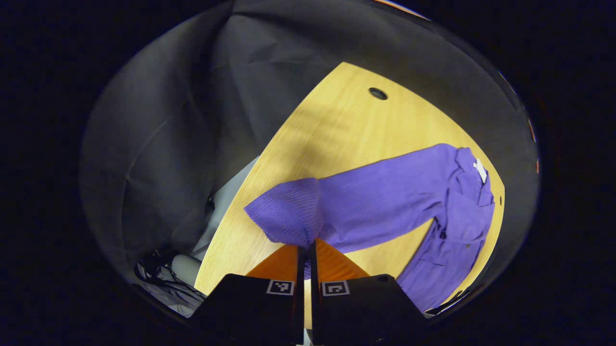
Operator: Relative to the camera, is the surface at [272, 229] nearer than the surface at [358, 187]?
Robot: yep
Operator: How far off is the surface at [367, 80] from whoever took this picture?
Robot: 35.8 cm
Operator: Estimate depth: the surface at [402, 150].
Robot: 27.7 cm
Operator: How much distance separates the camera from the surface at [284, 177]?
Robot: 24.2 cm
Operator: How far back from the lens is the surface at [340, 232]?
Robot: 20.3 cm
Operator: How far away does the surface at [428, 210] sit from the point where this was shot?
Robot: 21.9 cm
